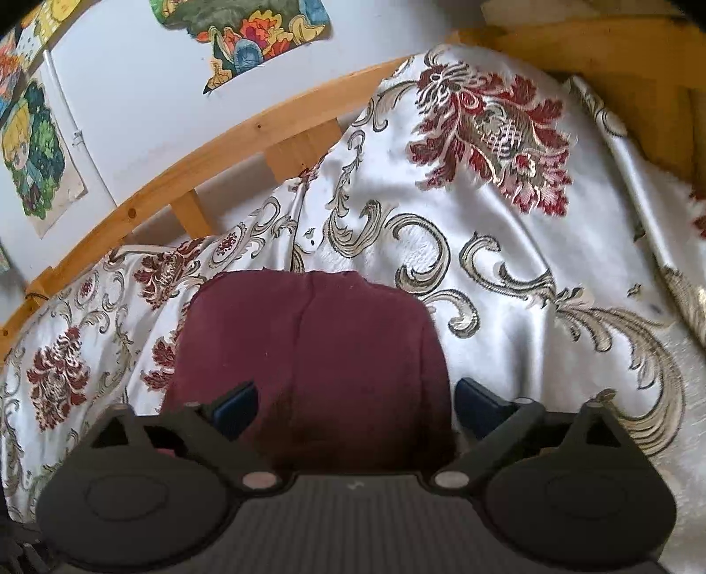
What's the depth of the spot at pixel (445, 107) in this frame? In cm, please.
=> 23
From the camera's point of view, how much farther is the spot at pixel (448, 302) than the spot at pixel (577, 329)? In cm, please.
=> 4
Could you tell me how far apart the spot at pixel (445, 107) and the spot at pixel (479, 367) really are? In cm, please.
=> 21
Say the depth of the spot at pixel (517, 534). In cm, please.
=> 4
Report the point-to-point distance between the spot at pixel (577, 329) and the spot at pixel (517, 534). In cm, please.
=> 13
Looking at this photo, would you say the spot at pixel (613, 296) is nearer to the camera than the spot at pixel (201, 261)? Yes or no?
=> Yes
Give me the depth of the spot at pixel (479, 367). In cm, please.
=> 15
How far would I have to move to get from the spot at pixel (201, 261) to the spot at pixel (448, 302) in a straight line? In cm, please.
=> 38
